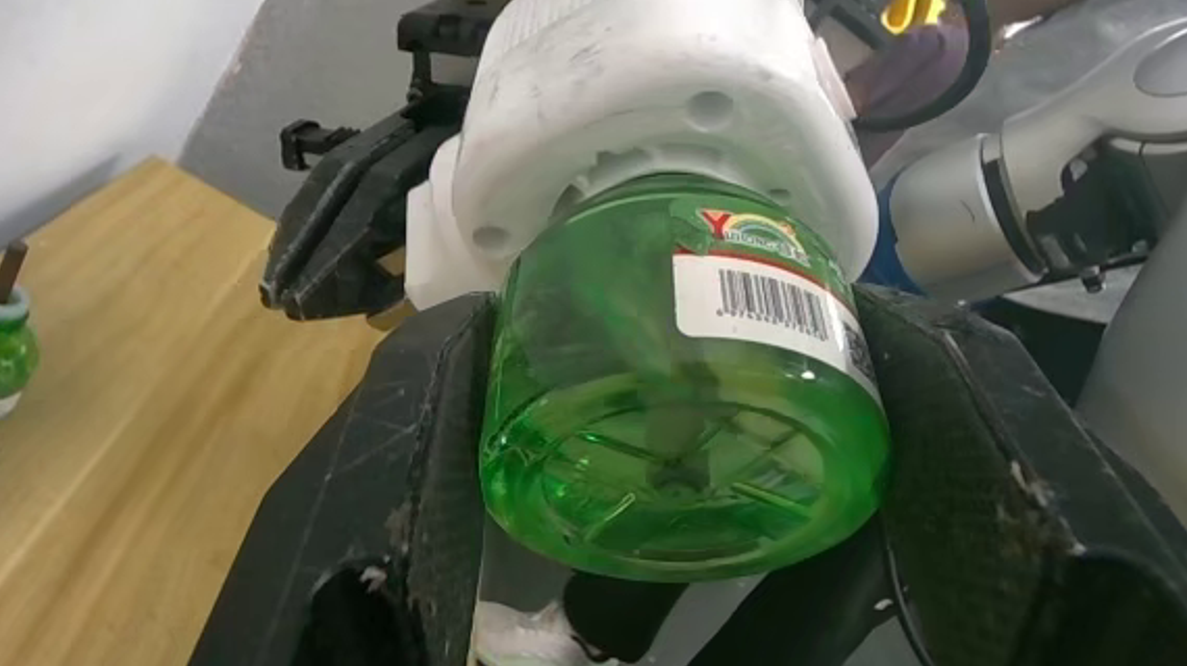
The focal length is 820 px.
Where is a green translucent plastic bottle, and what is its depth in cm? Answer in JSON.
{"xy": [684, 425], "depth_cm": 7.7}
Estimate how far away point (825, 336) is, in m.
0.079
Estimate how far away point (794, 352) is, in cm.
7.5
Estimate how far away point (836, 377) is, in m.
0.076
